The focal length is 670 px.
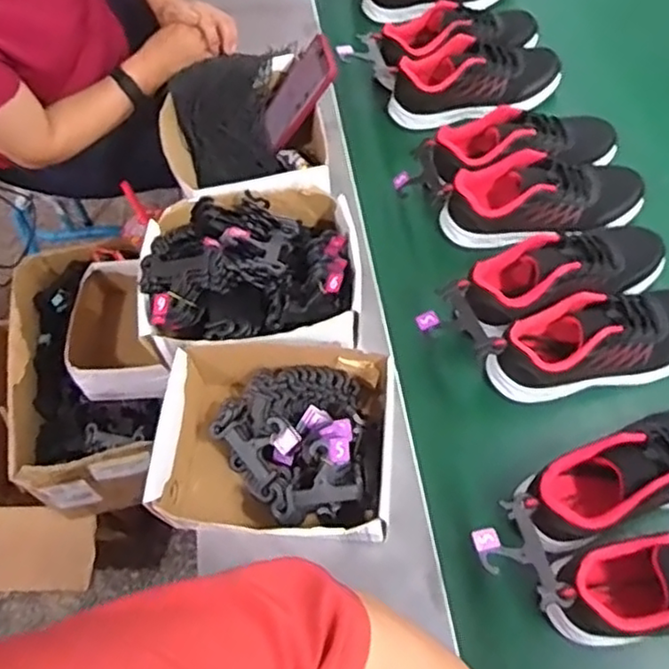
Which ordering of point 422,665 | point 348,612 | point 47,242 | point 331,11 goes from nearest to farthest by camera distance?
1. point 348,612
2. point 422,665
3. point 331,11
4. point 47,242

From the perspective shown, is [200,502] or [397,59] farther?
[397,59]

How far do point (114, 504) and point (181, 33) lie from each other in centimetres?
80.8

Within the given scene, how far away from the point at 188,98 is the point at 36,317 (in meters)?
0.545

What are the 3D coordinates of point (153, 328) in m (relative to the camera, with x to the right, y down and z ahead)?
(-0.199, -0.006, 0.730)

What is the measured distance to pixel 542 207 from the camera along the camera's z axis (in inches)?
32.36

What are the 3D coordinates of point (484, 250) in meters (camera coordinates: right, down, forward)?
(0.191, -0.107, 0.851)

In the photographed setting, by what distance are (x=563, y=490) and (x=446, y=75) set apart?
61.7 centimetres

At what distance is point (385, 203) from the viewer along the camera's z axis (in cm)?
89.6

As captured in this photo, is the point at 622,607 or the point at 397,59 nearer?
the point at 622,607

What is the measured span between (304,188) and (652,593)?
0.564m

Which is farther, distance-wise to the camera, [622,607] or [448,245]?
[448,245]

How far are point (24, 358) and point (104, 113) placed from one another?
425 mm

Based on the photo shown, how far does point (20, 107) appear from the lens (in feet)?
3.095

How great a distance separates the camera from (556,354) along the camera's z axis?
749 mm

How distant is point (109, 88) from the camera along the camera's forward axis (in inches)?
40.36

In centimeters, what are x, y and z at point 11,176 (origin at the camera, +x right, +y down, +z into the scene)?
(-57.2, -28.0, 117.7)

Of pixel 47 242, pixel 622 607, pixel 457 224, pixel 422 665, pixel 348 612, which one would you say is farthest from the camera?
pixel 47 242

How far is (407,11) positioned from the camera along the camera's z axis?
3.589ft

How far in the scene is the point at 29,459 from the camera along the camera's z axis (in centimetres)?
105.1

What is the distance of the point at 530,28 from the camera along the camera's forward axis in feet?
3.371

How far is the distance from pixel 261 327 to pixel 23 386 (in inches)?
23.72

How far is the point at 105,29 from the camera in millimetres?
1092
